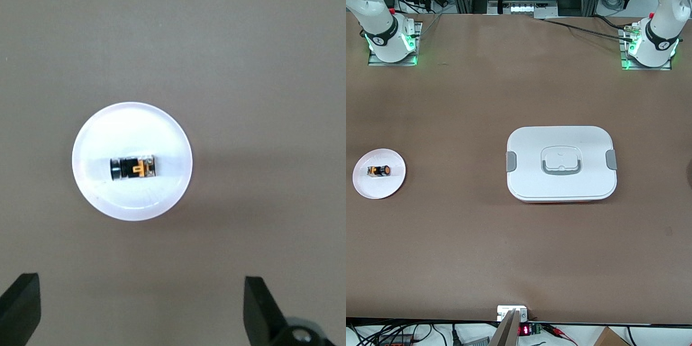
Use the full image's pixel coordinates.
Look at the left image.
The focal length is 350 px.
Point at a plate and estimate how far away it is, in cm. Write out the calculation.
Position in the image: (134, 202)
Edges: (72, 161), (192, 161)
Size in pixels = 192 − 72 = 120 px
Physical size ≈ 18.6 cm
Distance = focal length × physical size ÷ size in pixels = 350 × 18.6 ÷ 120 = 54.3 cm
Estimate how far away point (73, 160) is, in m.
0.537
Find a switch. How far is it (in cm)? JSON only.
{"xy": [134, 168], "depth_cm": 51.8}
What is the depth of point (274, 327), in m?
0.113
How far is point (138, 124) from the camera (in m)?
0.539
